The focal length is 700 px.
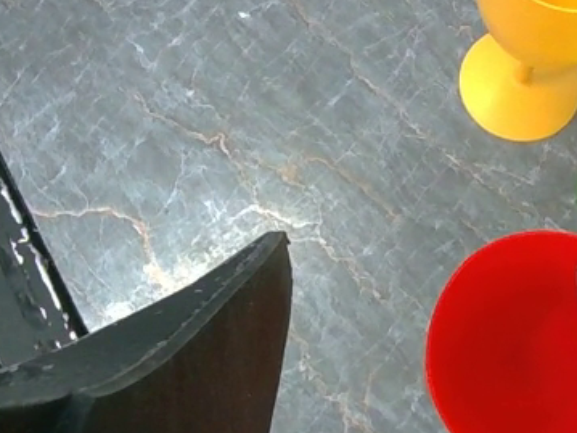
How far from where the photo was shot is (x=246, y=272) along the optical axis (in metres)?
0.12

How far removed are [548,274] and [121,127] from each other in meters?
0.28

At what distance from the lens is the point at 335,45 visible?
422 mm

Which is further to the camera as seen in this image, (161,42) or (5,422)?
(161,42)

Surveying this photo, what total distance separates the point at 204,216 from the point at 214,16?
12.5cm

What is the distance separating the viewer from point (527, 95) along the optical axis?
0.39 metres

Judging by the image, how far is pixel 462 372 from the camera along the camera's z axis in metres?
0.22

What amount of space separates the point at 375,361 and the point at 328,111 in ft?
0.48

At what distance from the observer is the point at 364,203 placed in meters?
0.40

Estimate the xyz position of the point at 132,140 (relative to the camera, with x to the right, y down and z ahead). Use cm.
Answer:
(-8.7, -4.5, 43.0)

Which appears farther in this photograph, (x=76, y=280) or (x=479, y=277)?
(x=76, y=280)

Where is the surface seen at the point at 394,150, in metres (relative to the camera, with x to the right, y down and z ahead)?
(0.062, -0.038, 0.402)

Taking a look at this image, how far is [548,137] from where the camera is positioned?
38.7cm

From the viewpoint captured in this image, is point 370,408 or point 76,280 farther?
point 76,280

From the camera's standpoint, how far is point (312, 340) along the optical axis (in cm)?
38.6

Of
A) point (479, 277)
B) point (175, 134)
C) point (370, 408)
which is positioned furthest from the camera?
point (175, 134)

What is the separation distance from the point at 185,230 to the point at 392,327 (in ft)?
0.42

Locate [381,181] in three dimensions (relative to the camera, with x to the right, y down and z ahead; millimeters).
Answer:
(54, -20, 399)

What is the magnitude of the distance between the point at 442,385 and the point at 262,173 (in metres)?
0.22

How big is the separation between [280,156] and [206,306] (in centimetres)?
30.9

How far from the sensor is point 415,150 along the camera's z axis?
0.40 meters

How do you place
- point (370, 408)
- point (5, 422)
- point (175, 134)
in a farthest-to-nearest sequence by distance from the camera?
point (175, 134)
point (370, 408)
point (5, 422)

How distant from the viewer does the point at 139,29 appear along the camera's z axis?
445mm
